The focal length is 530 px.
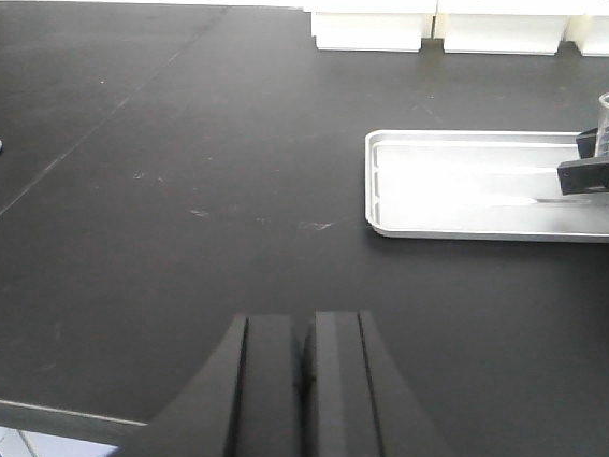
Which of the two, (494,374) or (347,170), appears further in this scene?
(347,170)

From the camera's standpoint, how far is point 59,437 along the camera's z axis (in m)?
0.295

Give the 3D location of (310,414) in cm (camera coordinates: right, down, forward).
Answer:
(0.1, 3.0, 8.7)

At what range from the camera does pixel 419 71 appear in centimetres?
65.1

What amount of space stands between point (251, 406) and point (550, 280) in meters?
0.308

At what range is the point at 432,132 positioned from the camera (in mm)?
496

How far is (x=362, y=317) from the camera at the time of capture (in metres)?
0.112

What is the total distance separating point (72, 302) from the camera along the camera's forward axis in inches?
13.63

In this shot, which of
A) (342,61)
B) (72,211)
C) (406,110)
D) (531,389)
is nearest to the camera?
(531,389)

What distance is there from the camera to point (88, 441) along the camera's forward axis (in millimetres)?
292

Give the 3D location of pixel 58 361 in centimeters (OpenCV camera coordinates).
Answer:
(-14.2, 7.7, 30.9)

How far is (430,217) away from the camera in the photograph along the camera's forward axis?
1.330ft

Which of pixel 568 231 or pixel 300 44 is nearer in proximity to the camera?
pixel 568 231

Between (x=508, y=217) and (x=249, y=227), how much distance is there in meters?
0.195

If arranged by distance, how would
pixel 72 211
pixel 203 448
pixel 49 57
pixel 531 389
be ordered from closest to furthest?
pixel 203 448
pixel 531 389
pixel 72 211
pixel 49 57

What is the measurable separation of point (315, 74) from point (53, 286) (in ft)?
1.378

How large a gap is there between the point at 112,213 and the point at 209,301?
138 millimetres

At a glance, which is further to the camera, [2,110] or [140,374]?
[2,110]

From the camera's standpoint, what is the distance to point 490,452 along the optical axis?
0.257 metres

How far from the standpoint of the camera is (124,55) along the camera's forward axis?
748 millimetres

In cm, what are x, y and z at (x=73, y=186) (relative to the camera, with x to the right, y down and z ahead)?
(-20.0, -3.6, 45.9)

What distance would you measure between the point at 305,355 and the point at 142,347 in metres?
0.235

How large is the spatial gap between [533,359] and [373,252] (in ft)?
0.404
